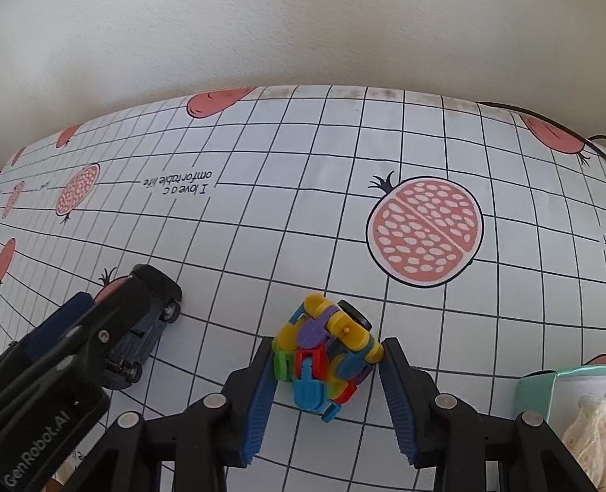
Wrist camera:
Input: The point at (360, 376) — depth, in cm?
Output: ~10.2 cm
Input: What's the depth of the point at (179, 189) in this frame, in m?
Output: ~0.200 m
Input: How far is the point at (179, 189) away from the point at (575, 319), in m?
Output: ~0.265 m
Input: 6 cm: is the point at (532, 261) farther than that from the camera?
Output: Yes
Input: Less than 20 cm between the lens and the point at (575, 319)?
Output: Yes
